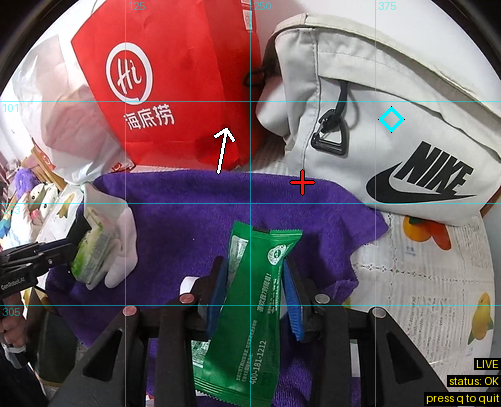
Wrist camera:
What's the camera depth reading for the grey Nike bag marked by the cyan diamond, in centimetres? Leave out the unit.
10.8

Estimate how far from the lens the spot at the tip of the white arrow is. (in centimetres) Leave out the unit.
18.5

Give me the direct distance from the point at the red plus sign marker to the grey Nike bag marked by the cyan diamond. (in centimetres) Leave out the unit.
9.9

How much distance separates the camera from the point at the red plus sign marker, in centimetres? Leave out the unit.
16.8

